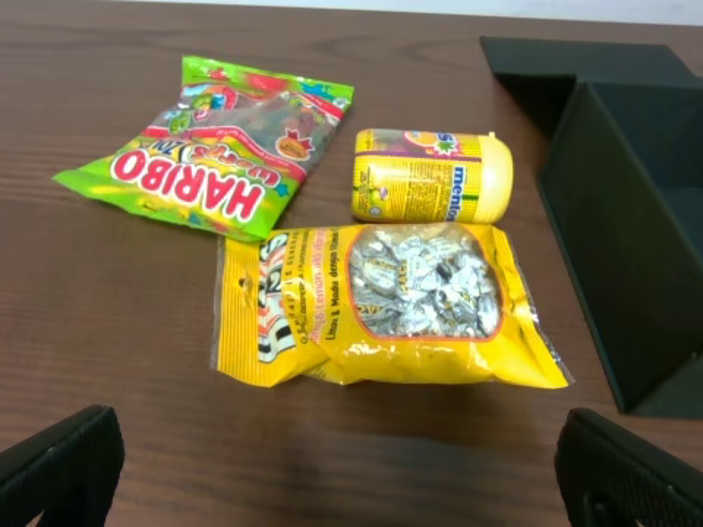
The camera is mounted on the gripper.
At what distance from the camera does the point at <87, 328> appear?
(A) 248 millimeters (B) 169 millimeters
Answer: A
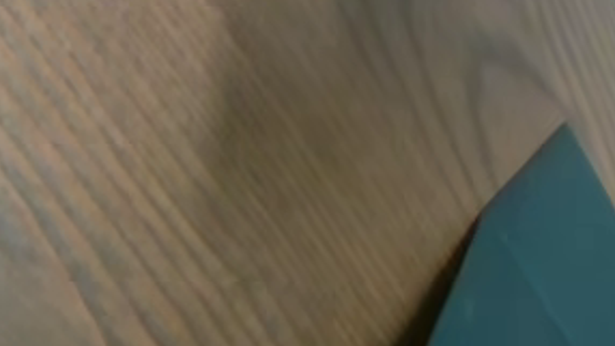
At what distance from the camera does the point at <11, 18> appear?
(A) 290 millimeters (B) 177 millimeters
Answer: A
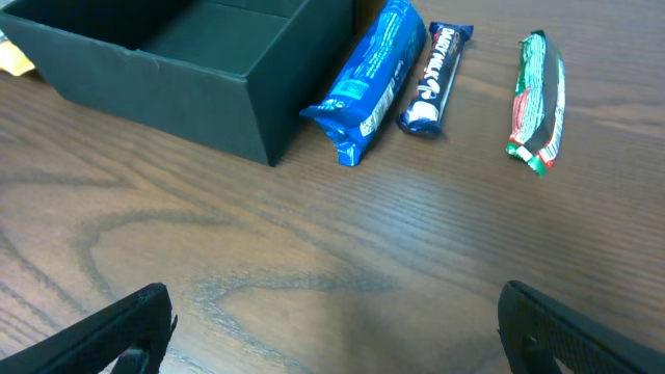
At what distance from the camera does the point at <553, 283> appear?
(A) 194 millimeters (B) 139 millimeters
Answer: A
